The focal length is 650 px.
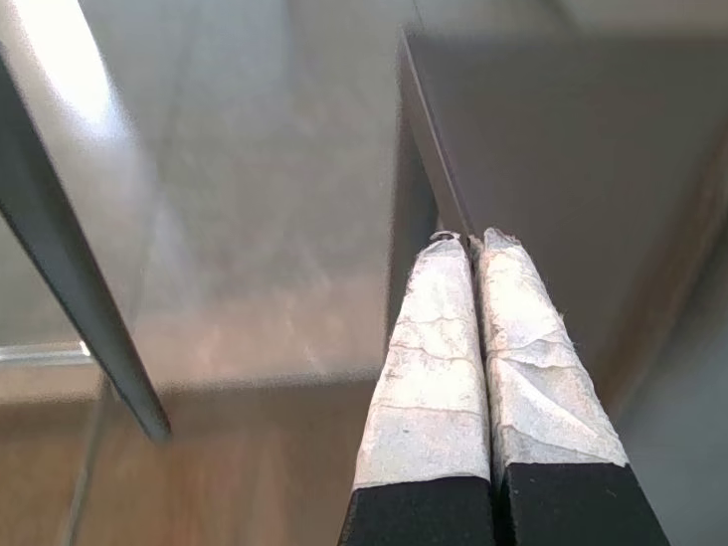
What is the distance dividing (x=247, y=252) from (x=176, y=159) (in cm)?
31.2

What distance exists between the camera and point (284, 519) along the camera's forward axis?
834mm

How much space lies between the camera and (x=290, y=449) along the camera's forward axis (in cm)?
90.2

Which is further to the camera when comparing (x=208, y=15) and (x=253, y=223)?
(x=208, y=15)

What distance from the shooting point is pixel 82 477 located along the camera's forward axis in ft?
2.846

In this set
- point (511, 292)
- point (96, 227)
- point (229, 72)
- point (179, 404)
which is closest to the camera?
point (511, 292)

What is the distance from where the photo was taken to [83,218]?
1212 millimetres

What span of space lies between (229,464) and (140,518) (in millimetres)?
125

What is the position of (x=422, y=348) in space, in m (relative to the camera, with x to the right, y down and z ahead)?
(0.010, 0.012, 0.101)

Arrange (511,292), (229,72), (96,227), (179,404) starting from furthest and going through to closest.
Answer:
(229,72) → (96,227) → (179,404) → (511,292)

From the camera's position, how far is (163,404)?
949mm

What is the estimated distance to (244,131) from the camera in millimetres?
1418

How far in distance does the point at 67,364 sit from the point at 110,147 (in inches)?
21.63

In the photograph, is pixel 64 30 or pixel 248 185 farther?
pixel 64 30

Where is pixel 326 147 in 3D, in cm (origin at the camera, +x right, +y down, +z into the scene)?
(-7.4, -26.5, 139.0)

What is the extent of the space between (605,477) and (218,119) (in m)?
1.455

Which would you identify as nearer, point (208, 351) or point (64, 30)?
point (208, 351)

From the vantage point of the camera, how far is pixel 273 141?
55.11 inches

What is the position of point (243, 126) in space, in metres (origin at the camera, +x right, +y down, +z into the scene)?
(-0.255, -0.315, 1.430)

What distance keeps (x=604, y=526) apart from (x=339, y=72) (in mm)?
1623

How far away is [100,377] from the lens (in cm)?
96.8

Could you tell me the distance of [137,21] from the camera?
1.746 meters

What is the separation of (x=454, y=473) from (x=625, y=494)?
21mm
